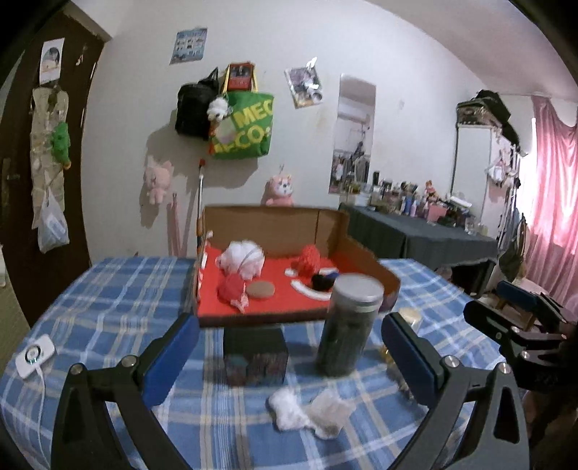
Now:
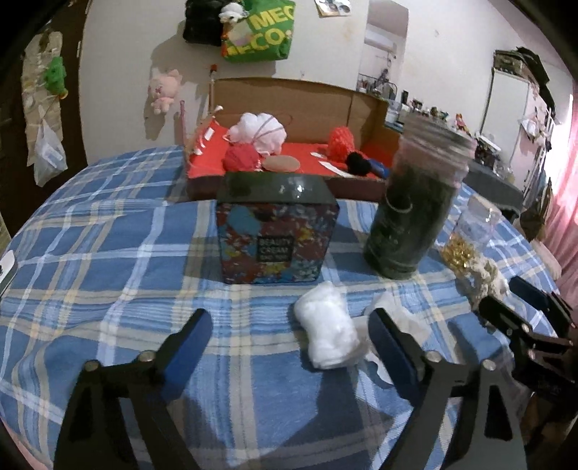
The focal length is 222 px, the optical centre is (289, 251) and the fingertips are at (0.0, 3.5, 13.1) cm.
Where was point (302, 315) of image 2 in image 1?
[273, 404]
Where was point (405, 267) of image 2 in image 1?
[343, 370]
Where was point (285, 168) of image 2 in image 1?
[263, 294]
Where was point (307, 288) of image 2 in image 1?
[276, 389]
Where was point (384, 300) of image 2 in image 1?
[325, 393]
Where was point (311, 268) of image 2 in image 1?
[278, 378]
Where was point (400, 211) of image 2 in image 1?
[330, 343]
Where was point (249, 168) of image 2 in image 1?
[237, 298]
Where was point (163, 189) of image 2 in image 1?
[175, 310]
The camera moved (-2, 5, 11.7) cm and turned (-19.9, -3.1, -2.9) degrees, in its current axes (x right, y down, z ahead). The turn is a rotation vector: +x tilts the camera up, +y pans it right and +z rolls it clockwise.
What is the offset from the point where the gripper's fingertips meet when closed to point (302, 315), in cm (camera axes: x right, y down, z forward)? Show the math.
Same point in image 1: (273, 404)
Lens distortion: too large to triangulate
Depth ≈ 12.4 cm
Right of the camera = (x - centre x) · depth / focal length = (302 - 289) · 12.4 / 222 = 0.7 cm
Down from the camera = (y - centre y) · depth / focal length = (315 - 251) · 12.4 / 222 = 3.6 cm
From the fingertips = (right, down, depth) - fingertips = (0.7, 3.6, 12.4) - (0.0, 3.5, 13.1) = (0.7, 0.1, -0.7) cm
Is that point where the fingertips would close? yes
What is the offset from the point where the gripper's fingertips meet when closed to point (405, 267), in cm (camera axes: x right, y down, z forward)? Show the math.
Same point in image 1: (343, 370)
Lens distortion: too large to triangulate
Depth ≈ 16.3 cm
Right of the camera ≈ 9.4 cm
Down from the camera ≈ 1.3 cm
From the fingertips = (right, down, depth) - fingertips = (9.4, 1.3, 16.3) - (0.0, 3.5, 13.1) = (9.4, -2.2, 3.2) cm
Is that point where the fingertips would close? no
